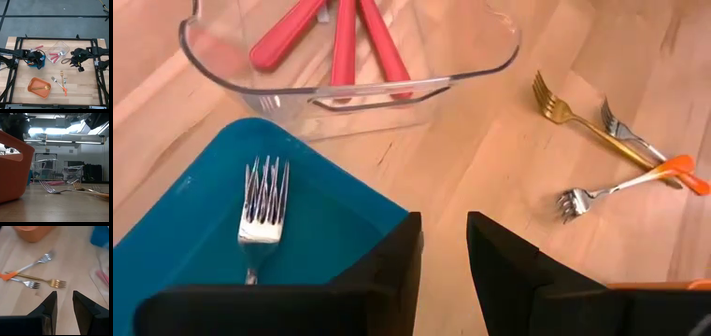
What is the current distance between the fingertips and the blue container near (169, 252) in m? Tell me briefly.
About 0.168m from the blue container near (169, 252).

